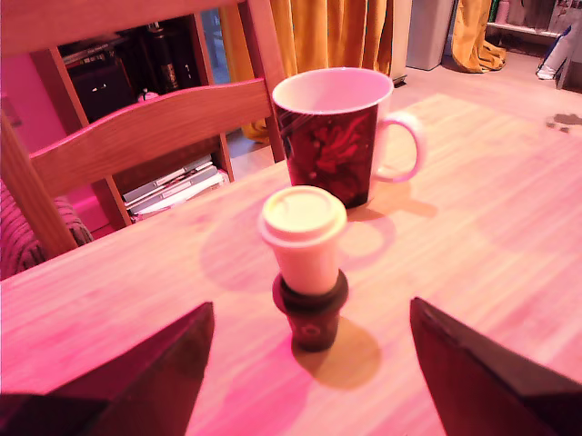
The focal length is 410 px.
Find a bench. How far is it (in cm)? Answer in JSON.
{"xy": [491, 235], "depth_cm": 26.7}
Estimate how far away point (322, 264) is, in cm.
17.1
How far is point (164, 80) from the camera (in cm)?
122.1
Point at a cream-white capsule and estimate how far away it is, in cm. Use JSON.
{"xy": [304, 237], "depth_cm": 15.8}
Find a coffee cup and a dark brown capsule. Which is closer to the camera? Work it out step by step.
Coffee cup: pixel (333, 133), depth ≈ 25.9 cm
Dark brown capsule: pixel (310, 313), depth ≈ 18.2 cm
Depths: 18.2 < 25.9
Closer to the camera: dark brown capsule
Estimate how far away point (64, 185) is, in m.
0.42
